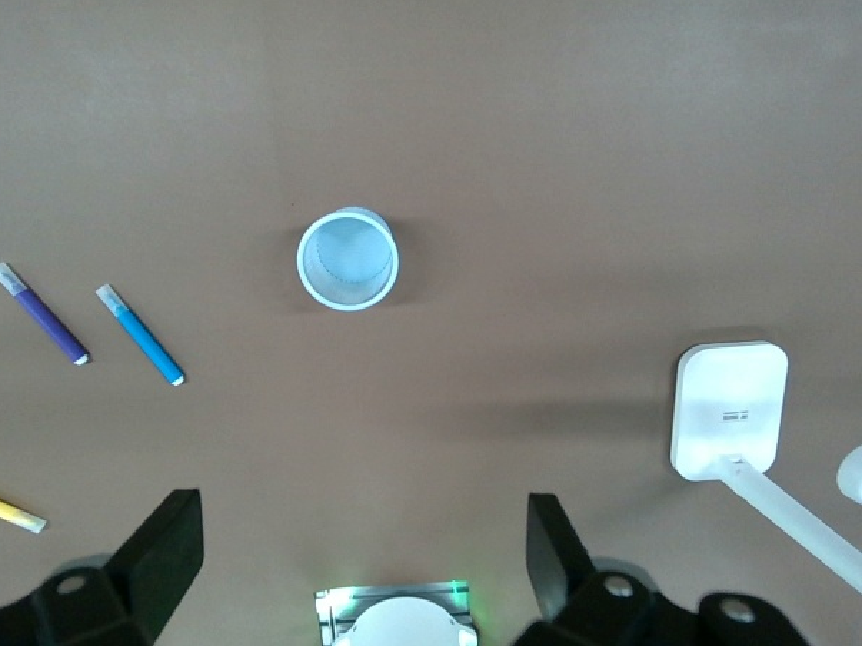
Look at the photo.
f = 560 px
How far ahead of the fingertips is the light blue cup seen at (x=348, y=257), measured along the gripper's pointing direction?
=> 16.8 in
Could you tell me how far to the left or right the light blue cup seen at (x=348, y=257) is from the fingers?
=> 1.9 in left
Relative to the claw's center line in the wrist camera, how far up or down is the light blue cup seen at (x=348, y=257)?
=> 2.4 in up
